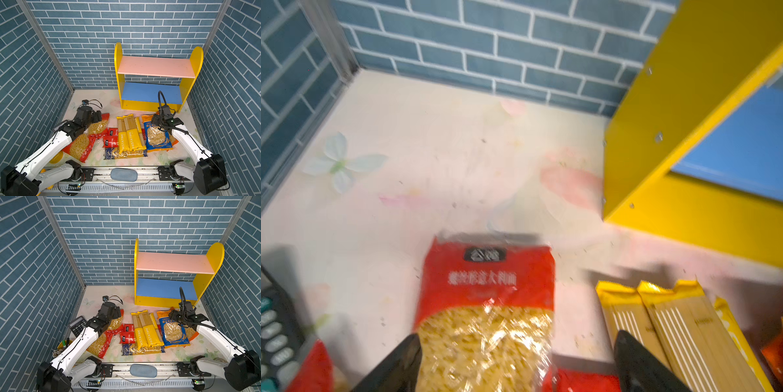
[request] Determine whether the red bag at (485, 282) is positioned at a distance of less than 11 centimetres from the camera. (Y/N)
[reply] N
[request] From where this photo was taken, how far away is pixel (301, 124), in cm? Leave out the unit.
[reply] 41.0
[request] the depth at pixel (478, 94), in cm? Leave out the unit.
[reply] 47.4
